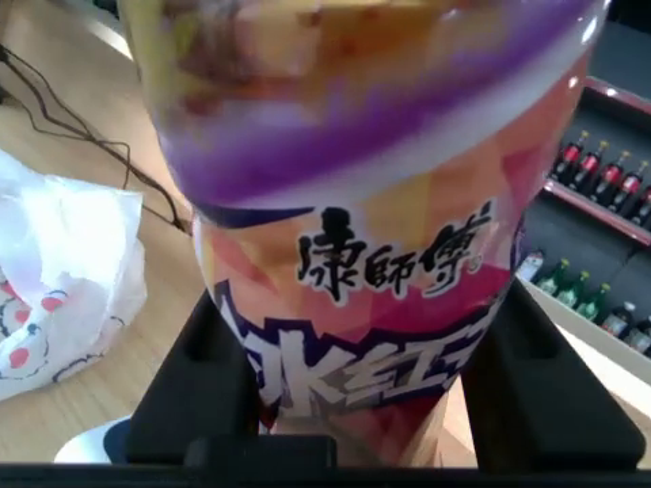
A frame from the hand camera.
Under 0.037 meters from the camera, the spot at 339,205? No.
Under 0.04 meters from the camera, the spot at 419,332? No.
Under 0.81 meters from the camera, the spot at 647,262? No.
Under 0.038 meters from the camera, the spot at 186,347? No.
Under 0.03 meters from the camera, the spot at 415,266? No.
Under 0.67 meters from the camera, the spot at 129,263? Yes.
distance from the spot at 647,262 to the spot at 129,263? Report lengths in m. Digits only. 1.919
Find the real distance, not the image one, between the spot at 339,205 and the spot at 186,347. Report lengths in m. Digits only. 0.047
